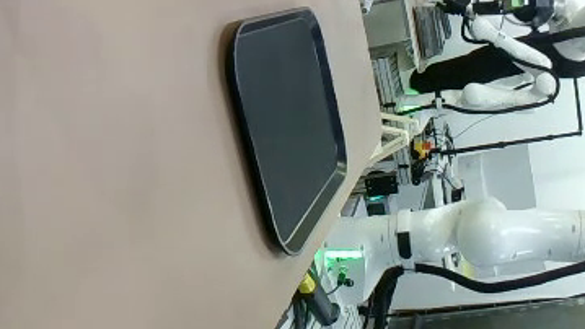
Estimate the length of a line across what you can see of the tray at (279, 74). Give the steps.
Physical size ≈ 27.0 cm
Opposite edges: (266, 17), (312, 229)
Size in the image = √((312 - 266)² + (229 - 17)²) = 217 px
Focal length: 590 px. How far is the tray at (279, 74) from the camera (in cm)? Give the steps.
Depth = focal length × physical size / size in the image = 590 × 27.0 / 217 = 73.4 cm
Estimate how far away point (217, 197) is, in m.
0.514
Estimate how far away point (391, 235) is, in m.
1.137
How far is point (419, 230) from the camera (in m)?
1.133
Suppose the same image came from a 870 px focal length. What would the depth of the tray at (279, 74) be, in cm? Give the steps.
Depth = focal length × physical size / size in the image = 870 × 27.0 / 217 = 108.2 cm
